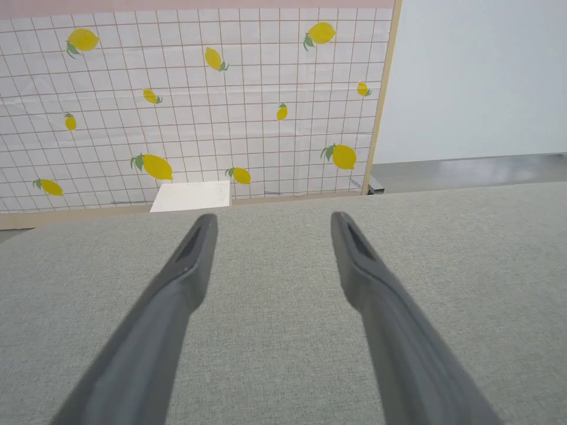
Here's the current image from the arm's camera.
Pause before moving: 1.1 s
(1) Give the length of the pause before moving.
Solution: 1.1 s
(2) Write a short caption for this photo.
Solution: Two dark gripper fingers reach over a bare grey surface toward a backdrop printed with fruit.
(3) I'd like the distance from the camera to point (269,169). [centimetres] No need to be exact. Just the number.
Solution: 93
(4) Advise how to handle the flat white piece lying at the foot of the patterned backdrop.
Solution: Grip it gently by an edge.
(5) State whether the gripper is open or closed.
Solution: The gripper is open, with a clear gap between its fingers.
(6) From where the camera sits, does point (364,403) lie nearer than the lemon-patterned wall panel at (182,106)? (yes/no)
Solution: yes
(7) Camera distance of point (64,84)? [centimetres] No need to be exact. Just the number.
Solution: 69
